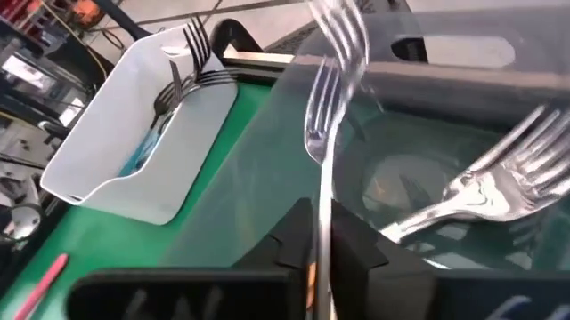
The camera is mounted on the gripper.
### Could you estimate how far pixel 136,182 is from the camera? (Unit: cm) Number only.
24.7

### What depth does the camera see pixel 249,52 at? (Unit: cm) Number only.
32.8

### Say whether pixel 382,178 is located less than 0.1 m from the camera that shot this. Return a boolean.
false

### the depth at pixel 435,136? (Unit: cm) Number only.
17.9

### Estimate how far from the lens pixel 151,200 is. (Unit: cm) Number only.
26.5

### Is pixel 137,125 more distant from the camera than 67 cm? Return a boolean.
false

